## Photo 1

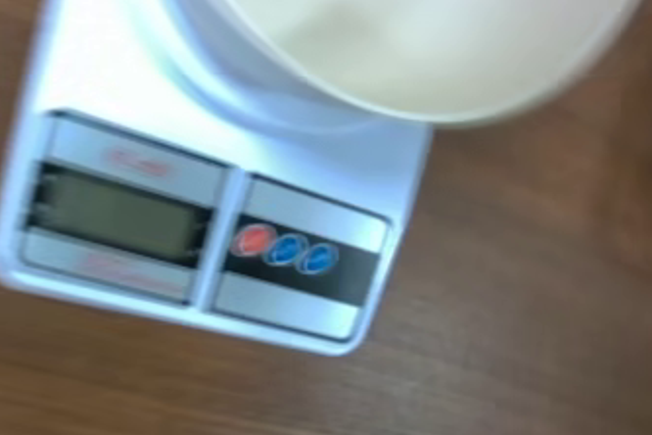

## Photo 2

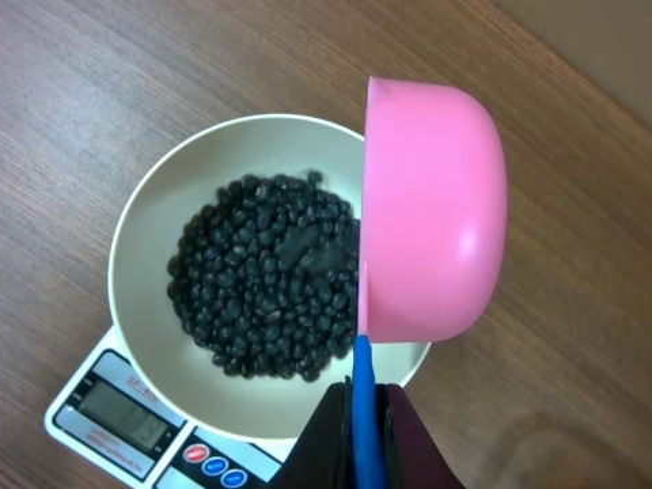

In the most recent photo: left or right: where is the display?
left
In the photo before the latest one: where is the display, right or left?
left
